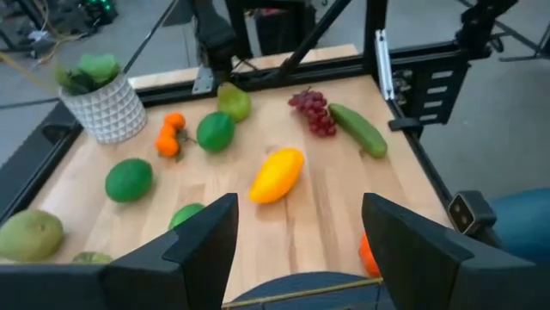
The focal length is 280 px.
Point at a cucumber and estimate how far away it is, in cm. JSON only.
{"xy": [352, 121], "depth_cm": 51.5}
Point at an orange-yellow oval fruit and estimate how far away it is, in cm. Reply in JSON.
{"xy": [278, 176], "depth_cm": 42.8}
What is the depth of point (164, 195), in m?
0.50
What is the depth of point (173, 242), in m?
0.07
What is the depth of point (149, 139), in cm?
61.8
